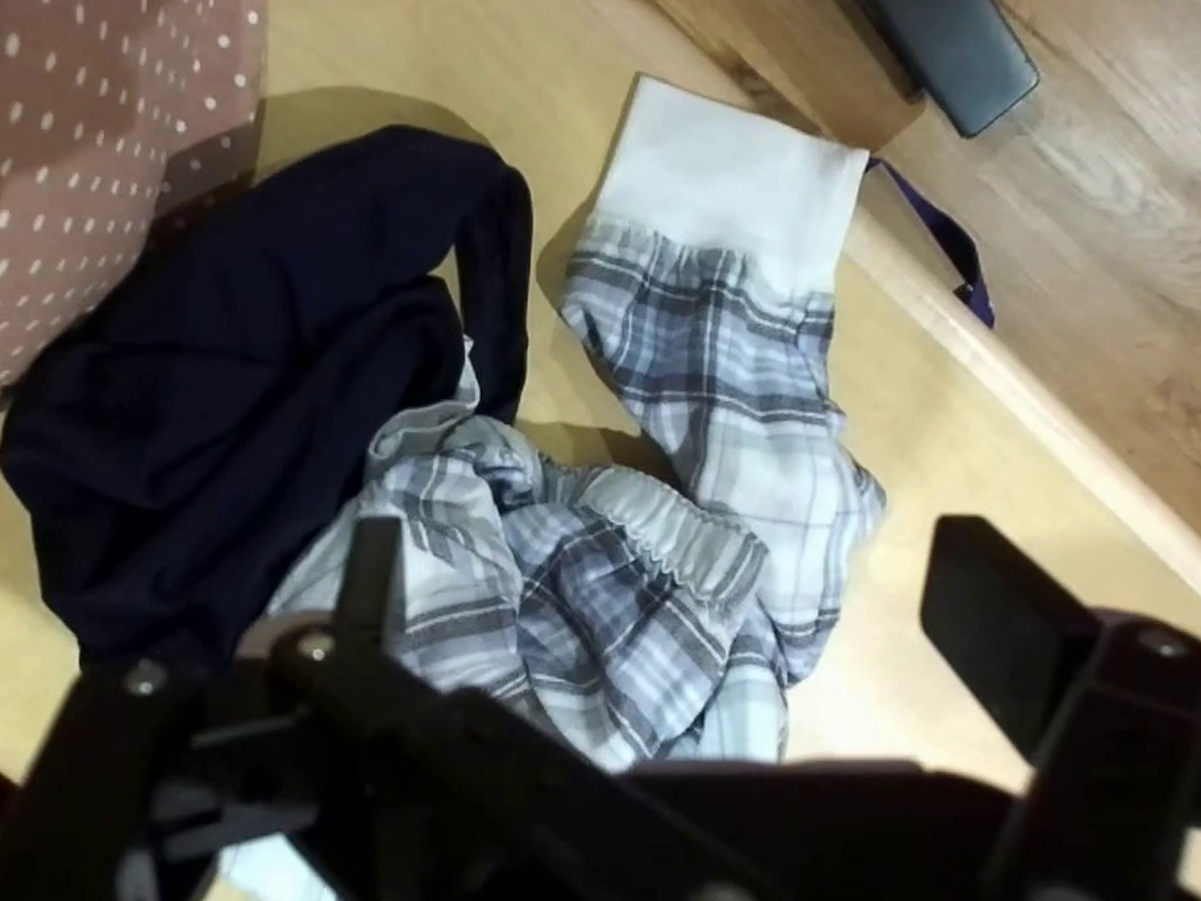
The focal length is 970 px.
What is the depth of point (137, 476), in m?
0.36
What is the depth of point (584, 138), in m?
0.46
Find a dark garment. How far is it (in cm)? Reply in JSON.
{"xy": [199, 411], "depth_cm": 36.4}
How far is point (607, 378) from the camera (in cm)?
47.9
